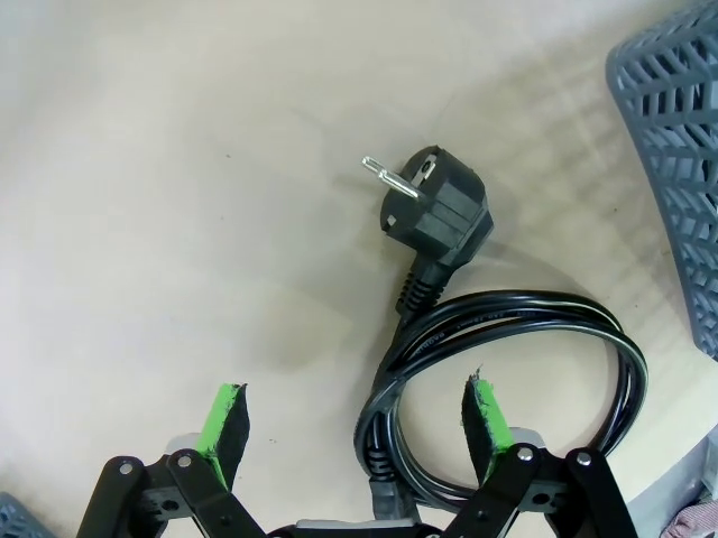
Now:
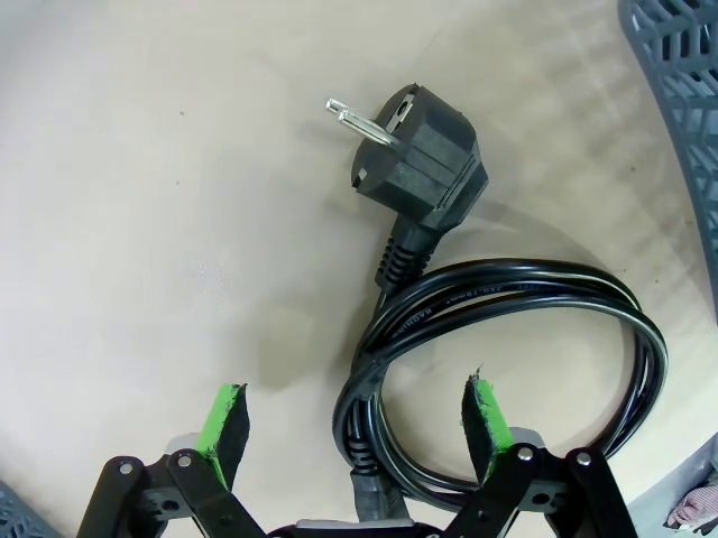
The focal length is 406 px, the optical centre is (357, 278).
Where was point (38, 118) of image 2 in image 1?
[82, 151]
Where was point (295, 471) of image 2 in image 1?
[316, 481]
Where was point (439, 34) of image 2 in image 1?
[453, 97]
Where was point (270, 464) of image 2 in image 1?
[294, 475]
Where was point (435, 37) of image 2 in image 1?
[450, 100]
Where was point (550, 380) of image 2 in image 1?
[544, 395]
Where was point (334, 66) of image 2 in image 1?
[365, 124]
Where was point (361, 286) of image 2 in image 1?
[383, 314]
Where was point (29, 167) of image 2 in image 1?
[72, 197]
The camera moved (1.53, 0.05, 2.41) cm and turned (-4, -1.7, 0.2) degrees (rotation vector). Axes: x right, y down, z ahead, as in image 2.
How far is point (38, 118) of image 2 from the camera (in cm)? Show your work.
Match in image 1: (82, 151)
Lens distortion: too large to triangulate
Estimated depth ≈ 12.6 cm
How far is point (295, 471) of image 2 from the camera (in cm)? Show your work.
Match in image 1: (316, 481)
Lens distortion: too large to triangulate
Estimated depth ≈ 18.5 cm
